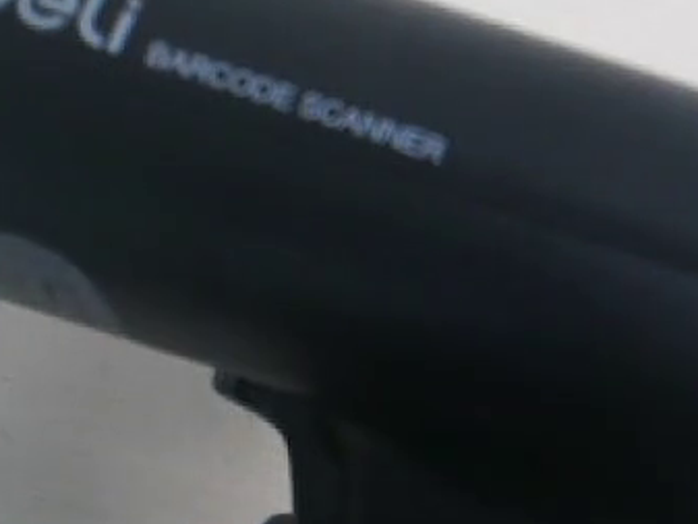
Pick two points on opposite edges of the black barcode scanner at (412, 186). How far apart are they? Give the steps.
Physical size ≈ 3.9 cm
Edge pixels: (336, 415), (468, 18)
Apparent size = sqrt((468 - 336)^2 + (415 - 18)^2) = 418 px
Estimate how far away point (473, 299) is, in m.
0.086
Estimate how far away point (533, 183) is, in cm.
8.5
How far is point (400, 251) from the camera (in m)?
0.085
